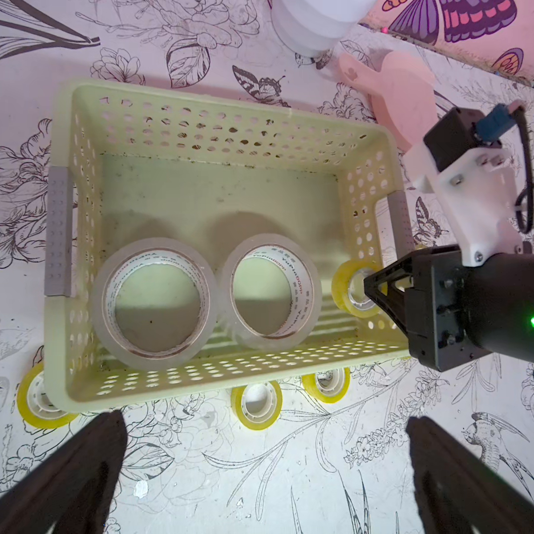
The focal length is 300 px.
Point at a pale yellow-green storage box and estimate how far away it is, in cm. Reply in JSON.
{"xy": [207, 171], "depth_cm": 32.0}
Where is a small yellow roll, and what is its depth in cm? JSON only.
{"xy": [325, 390], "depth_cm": 30.7}
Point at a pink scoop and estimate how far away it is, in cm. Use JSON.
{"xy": [400, 87], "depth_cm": 43.9}
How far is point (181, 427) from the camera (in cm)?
26.7
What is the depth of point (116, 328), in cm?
25.1
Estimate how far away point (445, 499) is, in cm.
8.3
